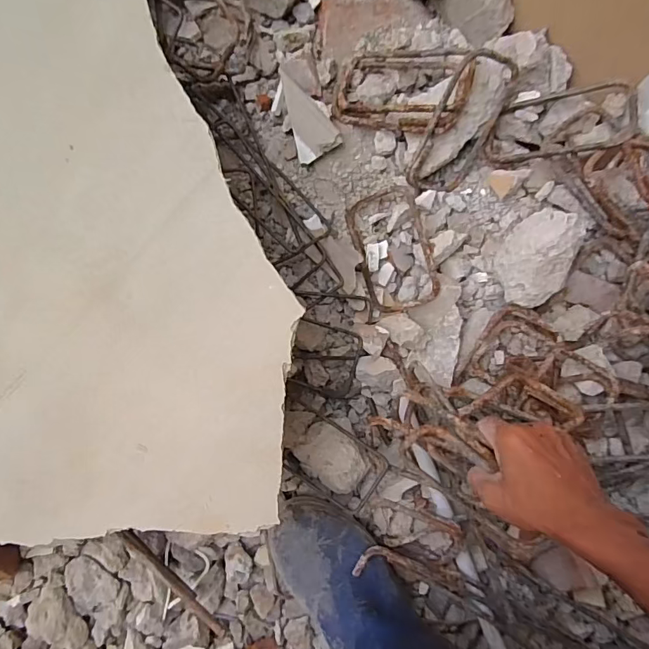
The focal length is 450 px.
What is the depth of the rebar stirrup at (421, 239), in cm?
55.1
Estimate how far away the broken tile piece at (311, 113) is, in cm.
55.7
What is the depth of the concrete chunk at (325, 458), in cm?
52.8
